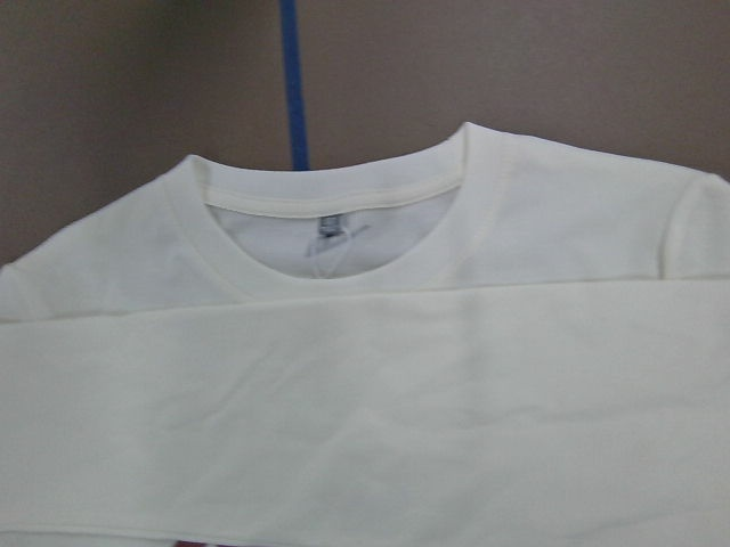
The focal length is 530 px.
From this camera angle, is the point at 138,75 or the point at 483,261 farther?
the point at 138,75

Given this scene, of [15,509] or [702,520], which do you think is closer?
[702,520]

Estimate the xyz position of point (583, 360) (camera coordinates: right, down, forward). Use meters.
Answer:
(0.118, 0.048, 0.287)

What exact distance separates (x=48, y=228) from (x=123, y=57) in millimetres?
120

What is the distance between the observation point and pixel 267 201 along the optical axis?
0.32 metres

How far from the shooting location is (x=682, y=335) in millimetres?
284

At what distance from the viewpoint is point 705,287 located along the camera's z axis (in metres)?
0.28

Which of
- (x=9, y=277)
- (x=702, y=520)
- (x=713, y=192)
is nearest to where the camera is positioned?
(x=702, y=520)

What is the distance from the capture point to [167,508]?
0.970 ft

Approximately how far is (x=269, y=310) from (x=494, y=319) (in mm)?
129

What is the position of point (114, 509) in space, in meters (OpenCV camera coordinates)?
(-0.143, 0.136, 0.300)

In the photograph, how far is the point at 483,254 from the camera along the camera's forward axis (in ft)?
0.98

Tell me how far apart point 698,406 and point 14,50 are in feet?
1.54

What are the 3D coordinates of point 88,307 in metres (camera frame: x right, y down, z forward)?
(-0.170, 0.022, 0.322)

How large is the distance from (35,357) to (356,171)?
226 millimetres

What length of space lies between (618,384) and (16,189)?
1.252 ft

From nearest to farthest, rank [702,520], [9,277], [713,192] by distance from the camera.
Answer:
[702,520] < [713,192] < [9,277]

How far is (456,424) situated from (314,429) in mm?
78

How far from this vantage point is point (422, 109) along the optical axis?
12.39 inches

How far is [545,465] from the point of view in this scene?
279mm

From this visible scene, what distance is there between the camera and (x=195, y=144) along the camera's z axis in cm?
32.8

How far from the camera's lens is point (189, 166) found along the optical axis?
325 millimetres

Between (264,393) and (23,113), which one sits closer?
(264,393)
